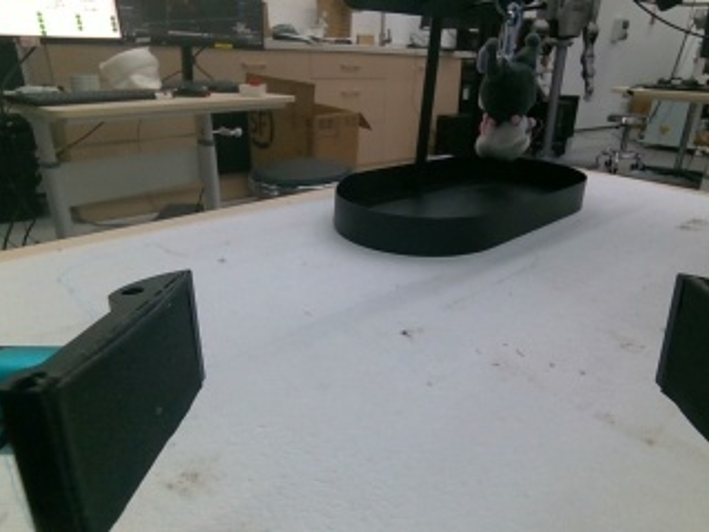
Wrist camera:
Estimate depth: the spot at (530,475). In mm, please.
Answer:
approx. 169 mm
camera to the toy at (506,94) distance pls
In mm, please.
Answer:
approx. 486 mm
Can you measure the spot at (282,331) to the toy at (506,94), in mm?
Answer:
approx. 366 mm
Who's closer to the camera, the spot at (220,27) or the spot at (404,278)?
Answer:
the spot at (404,278)
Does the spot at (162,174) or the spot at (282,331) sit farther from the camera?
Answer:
the spot at (162,174)
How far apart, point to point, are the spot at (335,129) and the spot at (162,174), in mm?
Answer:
approx. 777 mm
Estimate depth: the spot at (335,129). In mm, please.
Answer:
approx. 2237 mm
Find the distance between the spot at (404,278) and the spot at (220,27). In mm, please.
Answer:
approx. 1864 mm
